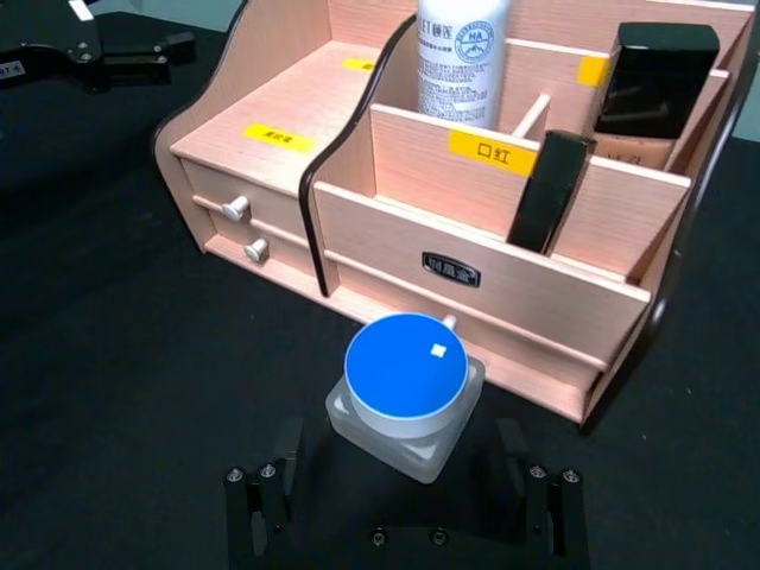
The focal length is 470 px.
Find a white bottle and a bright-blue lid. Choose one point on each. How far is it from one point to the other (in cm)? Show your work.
White bottle: at (463, 32), depth ≈ 21.1 cm
Bright-blue lid: at (405, 361), depth ≈ 20.3 cm
Offset in the image plane ≈ 15.0 cm
Depth offset = 21.1 − 20.3 = 0.8 cm
Straight-line distance = √(offset in the image plane² + depth offset²) = √(15.0² + 0.8²) = 15.0 cm
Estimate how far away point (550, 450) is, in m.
0.228
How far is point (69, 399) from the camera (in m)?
0.266
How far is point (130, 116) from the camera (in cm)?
48.1
